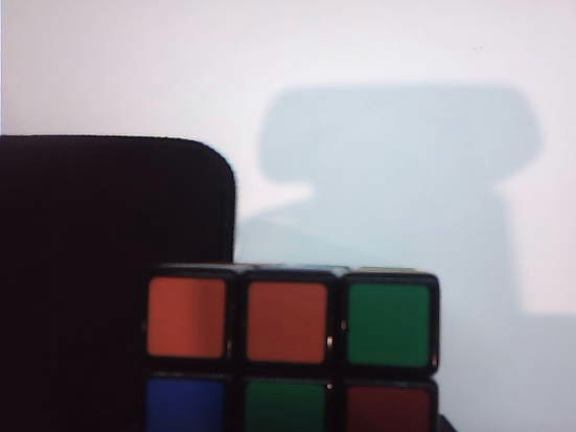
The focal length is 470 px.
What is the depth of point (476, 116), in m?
0.146
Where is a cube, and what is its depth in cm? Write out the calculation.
Pixel: (290, 377)
Endpoints: (145, 382), (435, 382)
Apparent size = 435 − 145 = 290 px
True size ≈ 5.5 cm
Depth = focal length × true size ÷ apparent size = 470 × 5.5 ÷ 290 = 8.9 cm
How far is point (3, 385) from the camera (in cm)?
15.0
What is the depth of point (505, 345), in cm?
14.5
